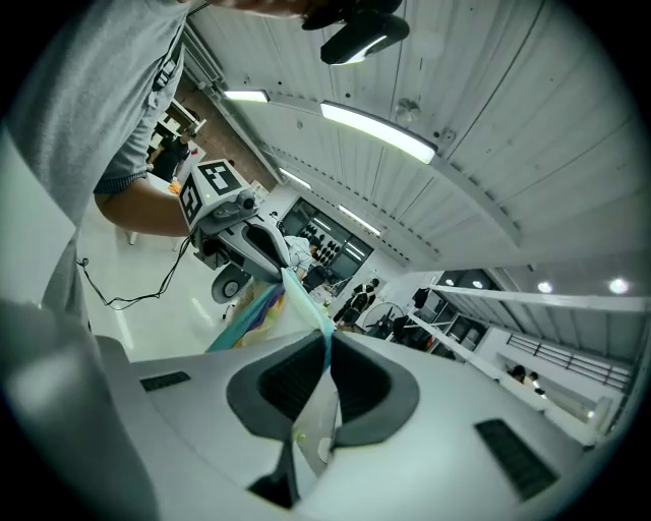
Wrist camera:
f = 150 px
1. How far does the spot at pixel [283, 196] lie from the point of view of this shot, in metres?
4.392 metres
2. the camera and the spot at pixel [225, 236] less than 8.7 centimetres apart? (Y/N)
N
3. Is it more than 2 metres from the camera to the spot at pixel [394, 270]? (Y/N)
Y
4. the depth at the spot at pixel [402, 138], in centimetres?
96.2 centimetres
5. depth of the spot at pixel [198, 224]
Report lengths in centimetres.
16.2 centimetres
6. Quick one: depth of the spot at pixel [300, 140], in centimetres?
229.2 centimetres
